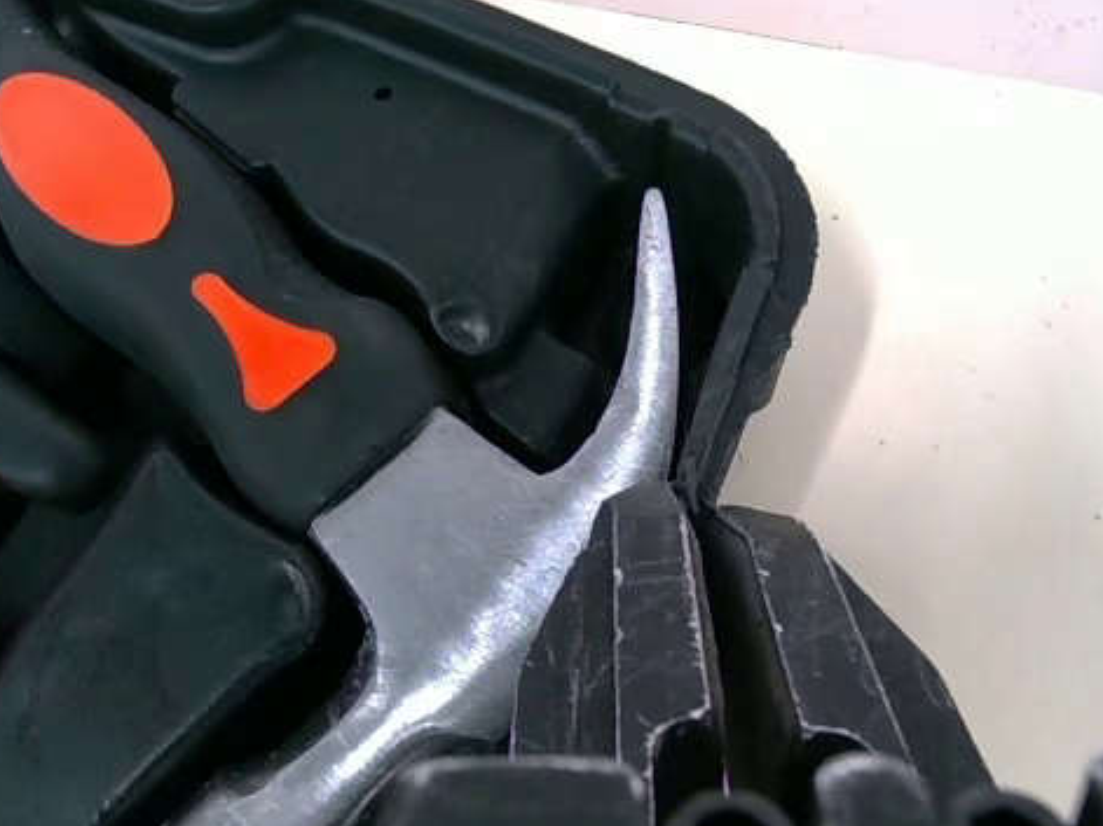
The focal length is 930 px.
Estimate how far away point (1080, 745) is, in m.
0.129
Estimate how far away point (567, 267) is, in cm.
13.6
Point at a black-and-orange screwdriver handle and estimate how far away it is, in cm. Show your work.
Position in the image: (307, 382)
Edge pixels: (68, 312), (218, 160)
Size in pixels = √((218 - 68)² + (312 - 160)²) = 214 px
Actual size ≈ 3.0 cm
Depth = focal length × actual size / size in pixels = 930 × 3.0 / 214 = 13.0 cm
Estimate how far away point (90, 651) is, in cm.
11.3
